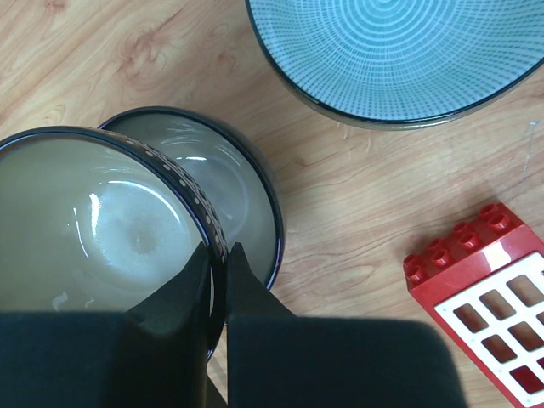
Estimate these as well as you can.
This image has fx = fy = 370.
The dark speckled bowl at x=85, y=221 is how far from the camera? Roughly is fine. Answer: Close to 16 cm.
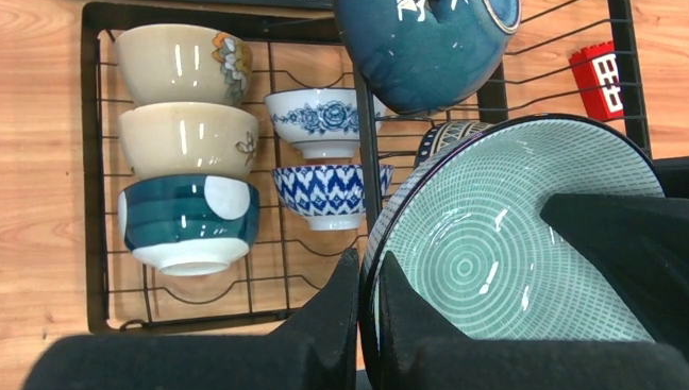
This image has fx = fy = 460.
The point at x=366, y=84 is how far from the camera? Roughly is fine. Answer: Close to 26 cm.
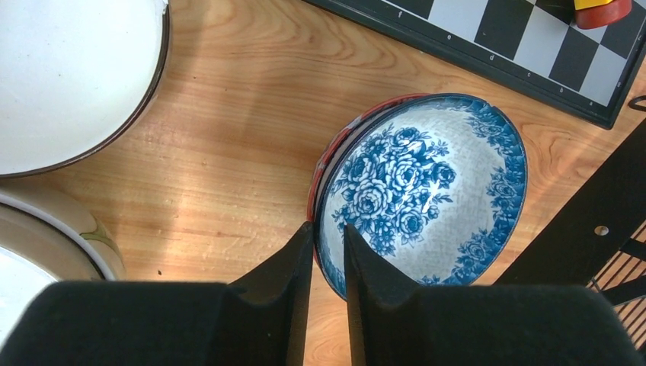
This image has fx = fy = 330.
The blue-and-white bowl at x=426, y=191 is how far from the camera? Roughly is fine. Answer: Close to 19 cm.
